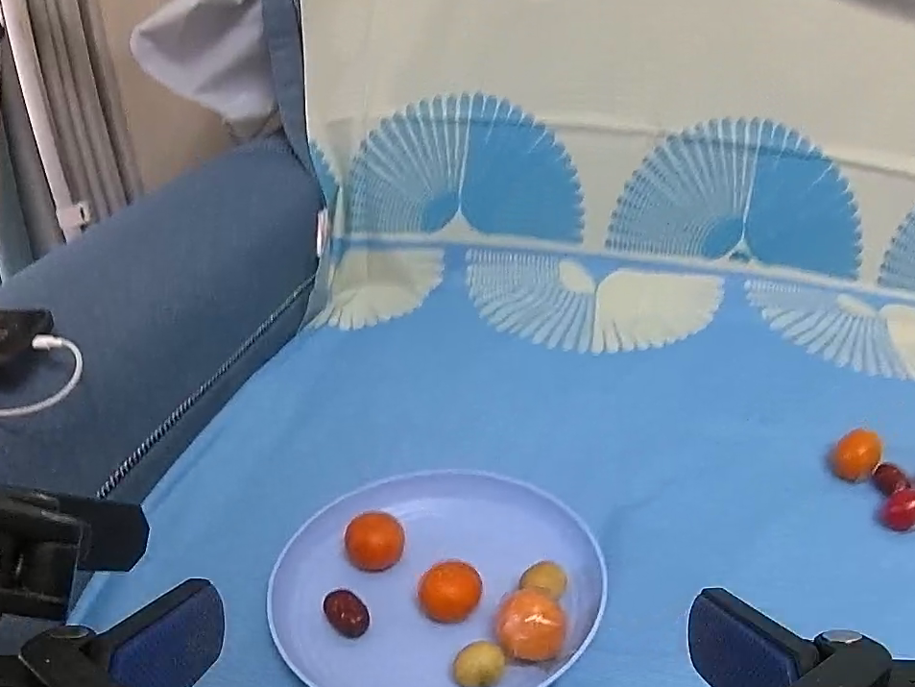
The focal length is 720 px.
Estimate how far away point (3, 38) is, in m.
0.682
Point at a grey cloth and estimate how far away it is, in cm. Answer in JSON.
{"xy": [187, 52], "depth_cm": 76.1}
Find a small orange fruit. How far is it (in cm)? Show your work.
Position in the image: (449, 590)
Edge pixels: (426, 614), (472, 568)
Apparent span = √((472 - 426)² + (614 - 568)²) = 65 px
True span ≈ 3.8 cm
Distance from the camera = focal length · true span / apparent span = 720 · 3.8 / 65 = 42.1 cm
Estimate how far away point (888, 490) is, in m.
0.452
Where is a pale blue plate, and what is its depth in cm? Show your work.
Position in the image: (502, 525)
Edge pixels: (268, 598), (604, 598)
Apparent span = 604 - 268 = 336 px
True span ≈ 19.9 cm
Distance from the camera = focal length · true span / apparent span = 720 · 19.9 / 336 = 42.6 cm
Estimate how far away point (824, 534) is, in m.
0.440
